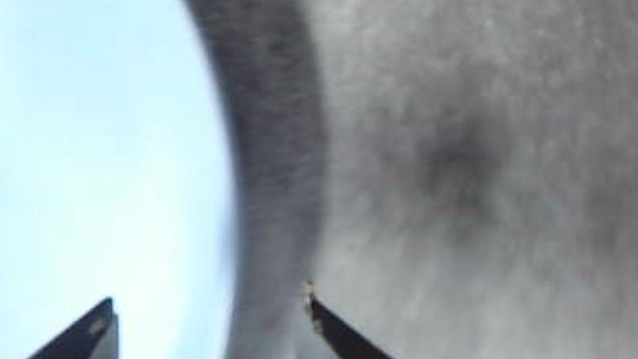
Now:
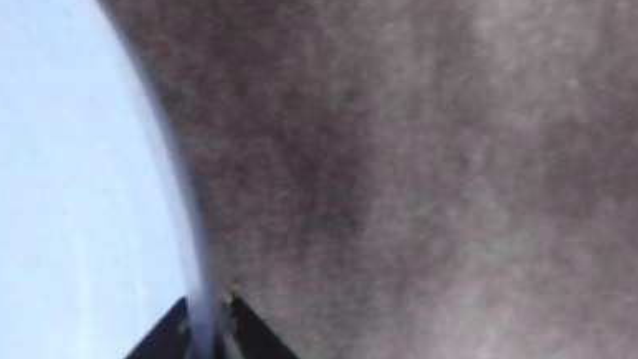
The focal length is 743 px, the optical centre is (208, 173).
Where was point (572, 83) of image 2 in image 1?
[490, 23]
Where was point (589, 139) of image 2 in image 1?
[508, 82]
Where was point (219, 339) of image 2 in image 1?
on the gripper
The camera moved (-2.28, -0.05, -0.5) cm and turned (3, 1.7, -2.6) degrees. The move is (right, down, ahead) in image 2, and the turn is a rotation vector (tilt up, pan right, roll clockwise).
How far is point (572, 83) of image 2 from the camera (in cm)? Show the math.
Same point in image 1: (490, 23)
Lens distortion: small
Without the rotation = (490, 23) rotated by (-3, -1.7, 2.6) degrees = (468, 77)
Disparity in x = 468 - 572 = -104 px
Pixels from centre = 468 - 208 = 260 px
Depth = (focal length × move right - pixels from centre × move ahead) / disparity = (743 × (-2.28) - 260 × (-0.5)) / (-104) = (-1694.04 - (-130)) / (-104) = -1564.04 / (-104) = 15.0 cm
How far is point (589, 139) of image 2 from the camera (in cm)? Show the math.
Same point in image 1: (508, 82)
Lens distortion: small
Without the rotation = (508, 82) rotated by (-3, -1.7, 2.6) degrees = (484, 135)
Disparity in x = 484 - 589 = -105 px
Pixels from centre = 484 - 208 = 276 px
Depth = (focal length × move right - pixels from centre × move ahead) / disparity = (743 × (-2.28) - 276 × (-0.5)) / (-105) = (-1694.04 - (-138)) / (-105) = -1556.04 / (-105) = 14.8 cm
